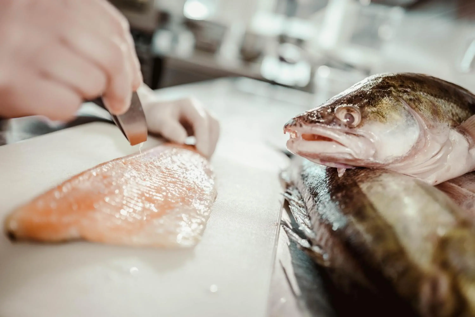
the fish fillet at (126, 202) depth estimate (cm) = 41.6
depth at point (414, 195) (cm) = 36.9
camera-to-point (442, 246) distance (cm) = 32.0
depth reading for point (463, 269) (cm) = 30.6
point (117, 196) distance from lens (cm) = 41.8
d(the fish fillet at (126, 202), point (414, 195)) (cm) = 28.3
